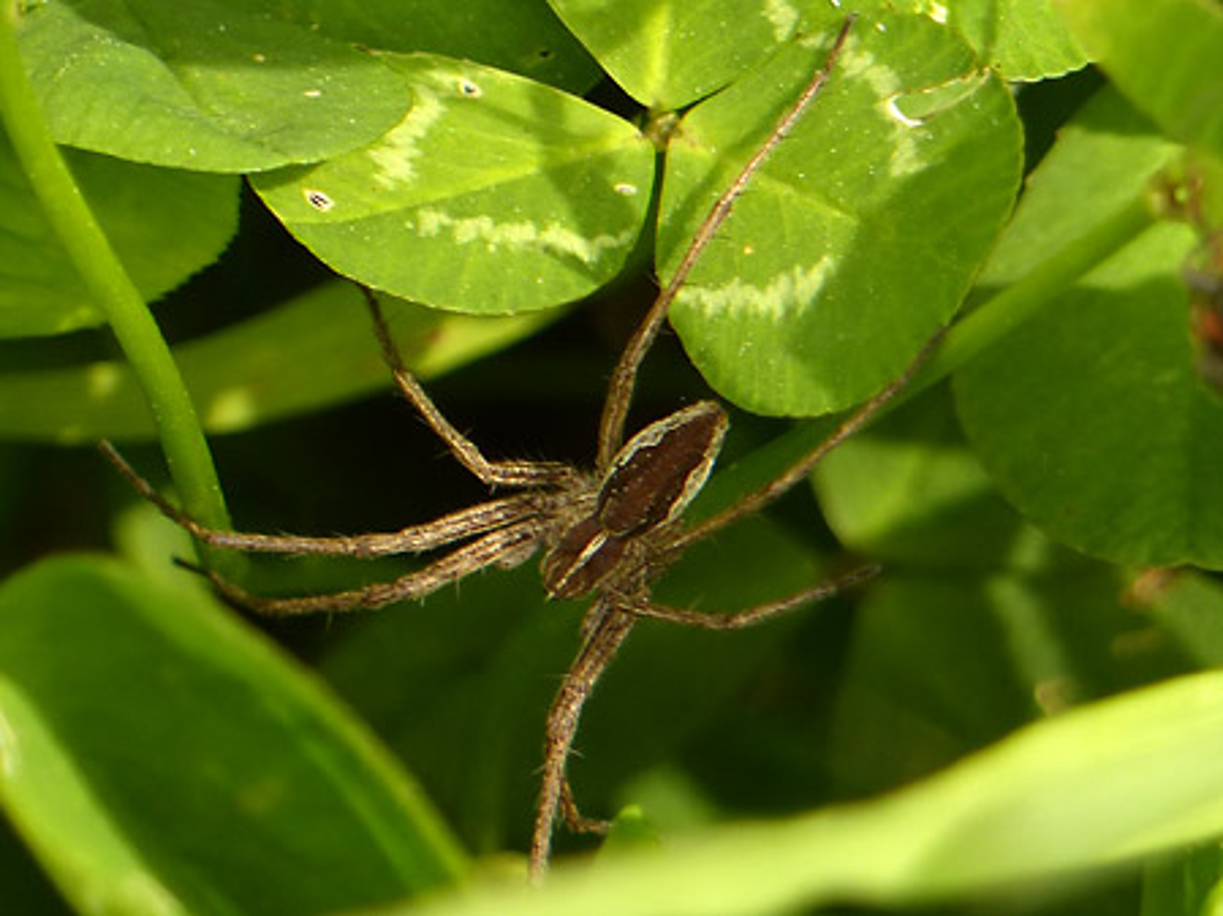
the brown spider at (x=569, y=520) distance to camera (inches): 5.5
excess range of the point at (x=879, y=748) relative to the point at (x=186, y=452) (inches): 0.9
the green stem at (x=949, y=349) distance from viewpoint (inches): 4.7
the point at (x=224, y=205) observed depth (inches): 4.8
